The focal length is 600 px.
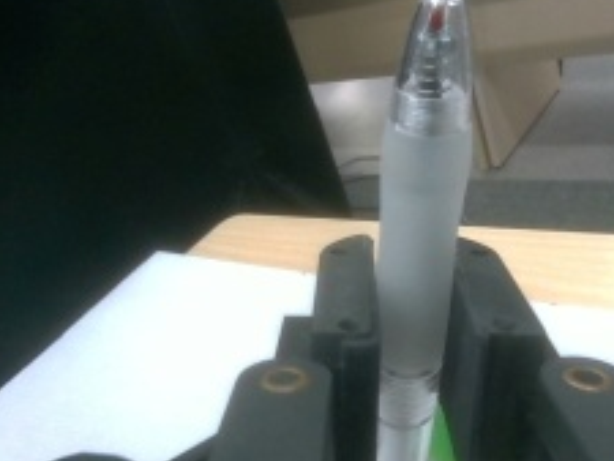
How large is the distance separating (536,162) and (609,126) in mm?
280

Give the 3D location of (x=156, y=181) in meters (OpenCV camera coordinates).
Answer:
(-0.327, -0.107, 1.337)

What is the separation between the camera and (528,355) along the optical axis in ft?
0.236

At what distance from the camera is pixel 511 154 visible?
187.4 centimetres

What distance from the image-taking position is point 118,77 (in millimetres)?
1262

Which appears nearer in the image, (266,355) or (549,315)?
(549,315)

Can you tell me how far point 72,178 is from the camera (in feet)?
3.877

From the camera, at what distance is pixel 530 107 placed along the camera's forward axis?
191.5 cm

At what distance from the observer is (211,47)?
1.371 meters

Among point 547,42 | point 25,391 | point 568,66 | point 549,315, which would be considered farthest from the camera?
point 568,66

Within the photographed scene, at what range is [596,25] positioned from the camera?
139.0 cm

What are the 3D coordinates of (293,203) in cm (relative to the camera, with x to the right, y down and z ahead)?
(-3.0, -6.7, 147.8)

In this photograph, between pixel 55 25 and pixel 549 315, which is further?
pixel 55 25

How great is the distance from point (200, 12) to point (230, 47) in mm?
98

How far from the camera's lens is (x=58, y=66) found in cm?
116.2

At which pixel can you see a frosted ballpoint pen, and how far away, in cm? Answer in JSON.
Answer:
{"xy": [424, 200], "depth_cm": 7.8}

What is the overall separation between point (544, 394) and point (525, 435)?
0.037 ft

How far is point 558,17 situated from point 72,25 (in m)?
1.104
